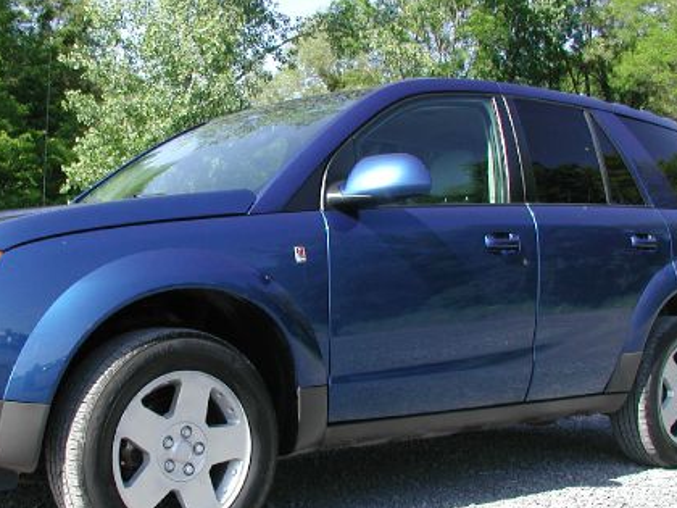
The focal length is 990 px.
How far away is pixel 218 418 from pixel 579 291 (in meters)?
1.95

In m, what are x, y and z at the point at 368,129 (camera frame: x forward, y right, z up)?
(4.13, 0.12, 0.51)

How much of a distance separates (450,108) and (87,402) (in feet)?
7.33

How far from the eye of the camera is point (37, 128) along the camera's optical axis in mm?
35451

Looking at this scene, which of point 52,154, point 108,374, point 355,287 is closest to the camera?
point 108,374

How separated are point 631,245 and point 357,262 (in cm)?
173

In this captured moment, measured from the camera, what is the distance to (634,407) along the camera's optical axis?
5008 millimetres

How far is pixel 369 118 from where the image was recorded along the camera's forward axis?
4138 mm

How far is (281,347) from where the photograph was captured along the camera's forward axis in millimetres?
3635

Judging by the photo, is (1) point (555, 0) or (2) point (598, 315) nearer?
(2) point (598, 315)

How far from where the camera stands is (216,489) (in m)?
3.41

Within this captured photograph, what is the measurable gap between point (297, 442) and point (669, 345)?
7.64 ft

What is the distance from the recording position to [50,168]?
33300mm

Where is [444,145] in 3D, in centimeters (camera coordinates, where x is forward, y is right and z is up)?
(446, 47, 48)

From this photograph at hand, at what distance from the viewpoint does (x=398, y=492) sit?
444cm

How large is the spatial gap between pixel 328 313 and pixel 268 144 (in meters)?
0.84

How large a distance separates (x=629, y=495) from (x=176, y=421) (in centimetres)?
226

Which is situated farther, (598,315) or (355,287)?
(598,315)

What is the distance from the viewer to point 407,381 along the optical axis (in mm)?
3943

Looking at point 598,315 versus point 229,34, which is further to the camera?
point 229,34

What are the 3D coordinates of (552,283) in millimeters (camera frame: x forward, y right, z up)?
(4471, 951, -132)

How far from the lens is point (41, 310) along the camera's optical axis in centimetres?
308

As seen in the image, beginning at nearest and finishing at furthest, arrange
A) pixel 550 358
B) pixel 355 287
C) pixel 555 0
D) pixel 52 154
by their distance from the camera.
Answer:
1. pixel 355 287
2. pixel 550 358
3. pixel 52 154
4. pixel 555 0
